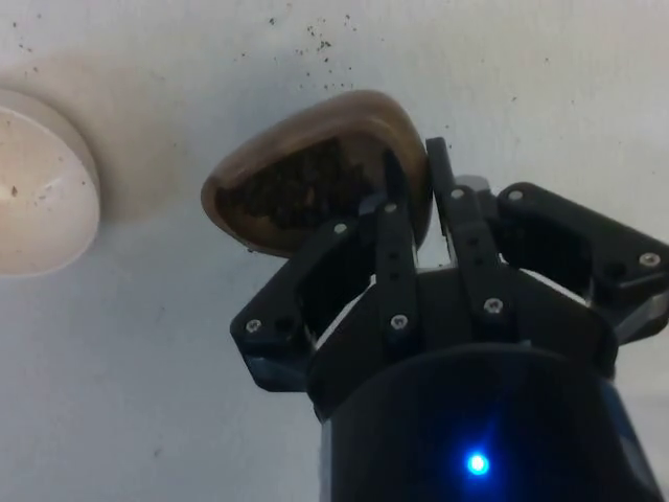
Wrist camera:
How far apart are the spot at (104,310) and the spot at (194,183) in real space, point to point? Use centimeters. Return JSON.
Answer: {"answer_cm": 14.0}
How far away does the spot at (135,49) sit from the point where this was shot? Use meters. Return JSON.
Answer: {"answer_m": 0.369}
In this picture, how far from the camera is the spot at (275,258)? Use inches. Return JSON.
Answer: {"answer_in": 18.5}
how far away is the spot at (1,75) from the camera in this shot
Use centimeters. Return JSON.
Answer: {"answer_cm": 37.4}
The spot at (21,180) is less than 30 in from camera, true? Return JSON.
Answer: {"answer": true}
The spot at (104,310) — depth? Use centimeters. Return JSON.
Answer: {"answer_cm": 49.4}
